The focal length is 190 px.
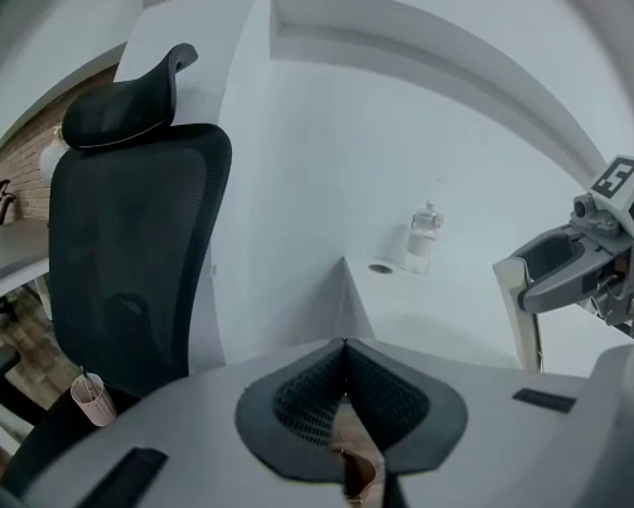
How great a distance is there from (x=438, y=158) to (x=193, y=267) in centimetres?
62.8

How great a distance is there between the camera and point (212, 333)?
0.423m

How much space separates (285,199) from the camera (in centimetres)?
51.0

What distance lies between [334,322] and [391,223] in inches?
14.81

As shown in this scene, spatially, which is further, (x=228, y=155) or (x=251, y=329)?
(x=251, y=329)

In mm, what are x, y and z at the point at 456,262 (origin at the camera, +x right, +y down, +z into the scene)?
(483, 35, 555)

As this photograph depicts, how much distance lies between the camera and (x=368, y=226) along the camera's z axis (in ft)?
1.730

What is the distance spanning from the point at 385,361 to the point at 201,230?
0.777 feet

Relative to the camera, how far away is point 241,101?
339 millimetres

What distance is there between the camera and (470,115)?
39.0cm

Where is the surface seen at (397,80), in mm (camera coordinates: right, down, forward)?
(207, -485, 379)

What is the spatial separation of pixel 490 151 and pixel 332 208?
572 millimetres

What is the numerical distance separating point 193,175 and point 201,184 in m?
0.017

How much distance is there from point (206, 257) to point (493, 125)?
908mm

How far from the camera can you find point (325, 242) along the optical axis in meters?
0.547

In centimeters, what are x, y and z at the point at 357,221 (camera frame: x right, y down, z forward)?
(11.3, -9.3, 52.3)

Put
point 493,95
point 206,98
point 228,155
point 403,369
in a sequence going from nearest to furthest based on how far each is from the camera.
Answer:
1. point 403,369
2. point 228,155
3. point 206,98
4. point 493,95

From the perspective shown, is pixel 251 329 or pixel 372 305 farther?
pixel 251 329

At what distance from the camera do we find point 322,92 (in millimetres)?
409

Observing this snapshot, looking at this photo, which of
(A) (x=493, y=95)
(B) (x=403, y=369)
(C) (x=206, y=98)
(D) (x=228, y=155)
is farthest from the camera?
(A) (x=493, y=95)

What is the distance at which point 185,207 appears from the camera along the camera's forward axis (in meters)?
0.214

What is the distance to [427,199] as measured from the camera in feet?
1.614
